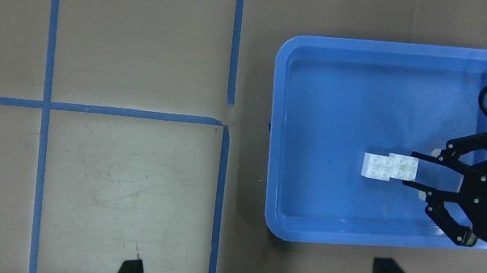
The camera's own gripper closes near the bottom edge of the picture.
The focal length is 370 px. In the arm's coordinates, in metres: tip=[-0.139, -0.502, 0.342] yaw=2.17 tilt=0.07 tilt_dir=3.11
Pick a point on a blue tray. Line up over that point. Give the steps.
Blue tray: pixel (351, 98)
Spot straight below the gripper: (229, 159)
Gap right in the picture ≈ 0.168 m
Gap up in the picture ≈ 0.081 m
Picture right, in the arm's axes = (cos(yaw), sin(yaw)) = (cos(2.17), sin(2.17)) = (-0.564, 0.826)
Picture up, in the arm's axes = (-sin(yaw), cos(yaw)) = (-0.826, -0.564)
Move = gap right * picture right + gap up * picture up = 0.168 * (-0.564, 0.826) + 0.081 * (-0.826, -0.564) = (-0.162, 0.093) m
New position = tip + move = (-0.139, -0.502) + (-0.162, 0.093) = (-0.301, -0.409) m
Distance to move = sqrt((-0.162)^2 + 0.093^2) = 0.187 m
Lined up before the move (within 0.02 m)? 0.187 >= 0.02, so no
